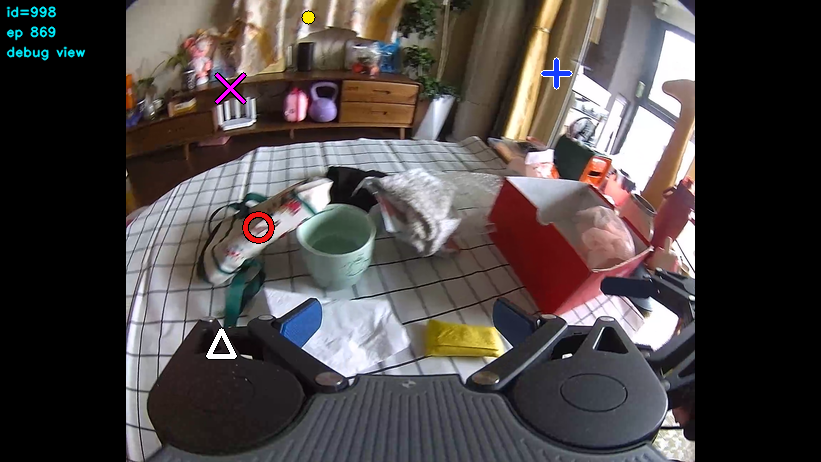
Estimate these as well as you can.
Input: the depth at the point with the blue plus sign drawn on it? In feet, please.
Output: Approx. 4.7 feet
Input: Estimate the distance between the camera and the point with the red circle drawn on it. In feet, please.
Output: Approx. 0.8 feet
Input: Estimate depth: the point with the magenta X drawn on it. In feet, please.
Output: Approx. 4.1 feet
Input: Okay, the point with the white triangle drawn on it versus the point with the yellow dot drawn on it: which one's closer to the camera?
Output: The point with the white triangle drawn on it
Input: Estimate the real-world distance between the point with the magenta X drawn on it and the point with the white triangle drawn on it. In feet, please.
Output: Approx. 6.2 feet
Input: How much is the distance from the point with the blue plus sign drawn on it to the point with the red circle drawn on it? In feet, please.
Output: Approx. 6.7 feet
